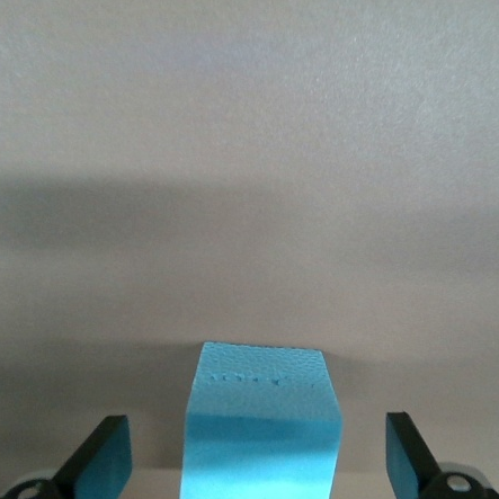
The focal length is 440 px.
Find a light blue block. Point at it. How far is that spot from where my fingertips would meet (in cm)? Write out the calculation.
Where the fingertips would meet: at (259, 419), depth ≈ 16.4 cm
Light blue block: at (264, 427), depth ≈ 15.7 cm
Forward = object depth - fingertip depth = 15.7 - 16.4 = -0.7 cm
Right of the fingertips ≈ 0.2 cm
Down from the fingertips ≈ 0.1 cm
Distance = √(forward² + right² + down²) = √((-0.7)² + 0.2² + 0.1²) = 0.7 cm
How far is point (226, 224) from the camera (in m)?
0.198
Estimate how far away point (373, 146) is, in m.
0.193
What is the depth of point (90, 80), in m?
0.178
